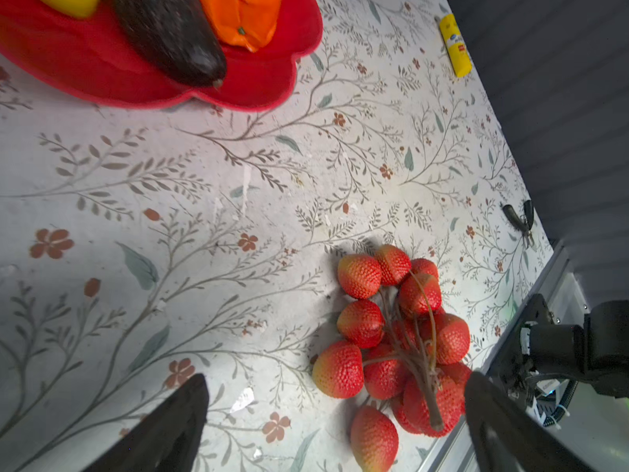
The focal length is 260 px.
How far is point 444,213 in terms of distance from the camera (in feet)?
1.11

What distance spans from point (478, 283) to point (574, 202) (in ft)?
1.18

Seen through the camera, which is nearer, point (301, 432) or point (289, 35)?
point (301, 432)

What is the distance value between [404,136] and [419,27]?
0.22 meters

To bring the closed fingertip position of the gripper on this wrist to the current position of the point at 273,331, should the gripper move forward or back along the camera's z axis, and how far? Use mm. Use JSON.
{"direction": "forward", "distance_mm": 104}

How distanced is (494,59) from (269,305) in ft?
2.15

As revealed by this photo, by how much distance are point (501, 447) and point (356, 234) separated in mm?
195

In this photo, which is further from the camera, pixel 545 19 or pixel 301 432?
pixel 545 19

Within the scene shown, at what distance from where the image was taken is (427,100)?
14.97 inches

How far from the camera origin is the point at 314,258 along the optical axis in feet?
0.75

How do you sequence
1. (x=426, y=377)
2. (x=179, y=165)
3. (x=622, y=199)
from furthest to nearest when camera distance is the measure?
(x=622, y=199) → (x=179, y=165) → (x=426, y=377)

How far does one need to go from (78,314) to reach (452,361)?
9.44 inches

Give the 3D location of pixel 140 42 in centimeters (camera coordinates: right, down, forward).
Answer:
(-10.9, -11.4, 17.5)

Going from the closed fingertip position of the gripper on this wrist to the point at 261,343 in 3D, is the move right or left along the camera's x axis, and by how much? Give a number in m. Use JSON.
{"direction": "left", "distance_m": 0.045}

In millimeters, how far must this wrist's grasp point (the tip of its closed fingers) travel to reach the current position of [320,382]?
104

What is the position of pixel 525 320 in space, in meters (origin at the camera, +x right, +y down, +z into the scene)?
(0.310, 0.116, 0.365)

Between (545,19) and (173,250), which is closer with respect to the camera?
(173,250)

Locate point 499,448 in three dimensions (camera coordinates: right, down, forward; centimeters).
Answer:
(5.6, 6.0, 7.6)

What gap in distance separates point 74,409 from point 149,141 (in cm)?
14.9

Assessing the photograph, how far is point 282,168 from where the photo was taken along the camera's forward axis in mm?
234

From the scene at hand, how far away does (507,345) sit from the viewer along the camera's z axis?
0.34 m

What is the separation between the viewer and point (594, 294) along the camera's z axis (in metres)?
0.51

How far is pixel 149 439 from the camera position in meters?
0.07

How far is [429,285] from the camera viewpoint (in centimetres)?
21.1

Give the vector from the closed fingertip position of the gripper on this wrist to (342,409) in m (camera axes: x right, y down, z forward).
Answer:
(0.015, 0.080, 0.116)

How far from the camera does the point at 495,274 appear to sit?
36.6 centimetres

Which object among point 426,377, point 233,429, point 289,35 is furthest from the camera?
point 289,35
